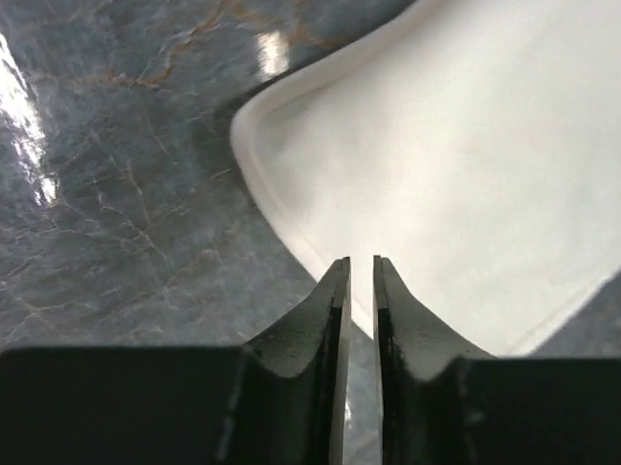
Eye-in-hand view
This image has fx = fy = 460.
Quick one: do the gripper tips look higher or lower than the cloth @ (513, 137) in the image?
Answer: Lower.
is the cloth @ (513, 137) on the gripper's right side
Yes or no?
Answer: Yes.
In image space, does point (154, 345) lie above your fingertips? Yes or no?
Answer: No.
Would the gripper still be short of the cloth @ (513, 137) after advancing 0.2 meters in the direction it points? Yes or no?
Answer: No.
